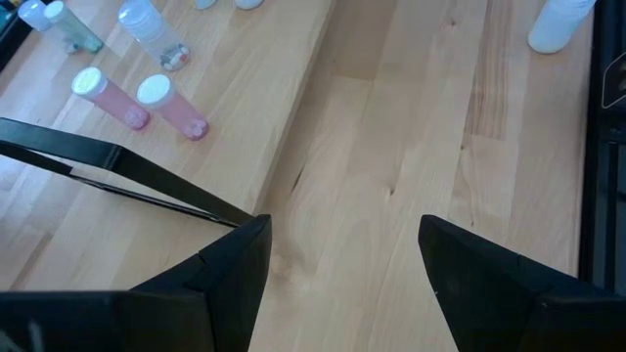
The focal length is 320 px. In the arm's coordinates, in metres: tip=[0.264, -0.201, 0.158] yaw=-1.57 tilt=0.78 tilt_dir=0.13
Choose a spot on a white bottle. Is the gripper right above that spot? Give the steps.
White bottle: at (142, 20)
Where the gripper would land: (355, 285)
Error right in the image ≈ -0.171 m
Error up in the image ≈ 0.211 m
Image right, in the arm's axes = (cos(yaw), sin(yaw)) = (cos(-1.57), sin(-1.57)) = (0.001, -1.000)
Image up, in the arm's axes = (-sin(yaw), cos(yaw)) = (1.000, 0.001)
Move = error right * image right + error up * image up = -0.171 * (0.001, -1.000) + 0.211 * (1.000, 0.001) = (0.211, 0.171) m
Target = tip + move = (0.264, -0.201) + (0.211, 0.171) = (0.475, -0.030) m
Length of the move = sqrt(0.211^2 + 0.171^2) = 0.272 m
Lined up (within 0.02 m)? 0.272 >= 0.02, so no
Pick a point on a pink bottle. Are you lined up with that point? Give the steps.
Pink bottle: at (92, 86)
Where the gripper would land: (355, 285)
Error right in the image ≈ -0.198 m
Error up in the image ≈ 0.142 m
Image right, in the arm's axes = (cos(yaw), sin(yaw)) = (cos(-1.57), sin(-1.57)) = (0.001, -1.000)
Image up, in the arm's axes = (-sin(yaw), cos(yaw)) = (1.000, 0.001)
Move = error right * image right + error up * image up = -0.198 * (0.001, -1.000) + 0.142 * (1.000, 0.001) = (0.142, 0.198) m
Target = tip + move = (0.264, -0.201) + (0.142, 0.198) = (0.406, -0.003) m
Length of the move = sqrt(0.142^2 + 0.198^2) = 0.244 m
Lined up (within 0.02 m)? 0.244 >= 0.02, so no
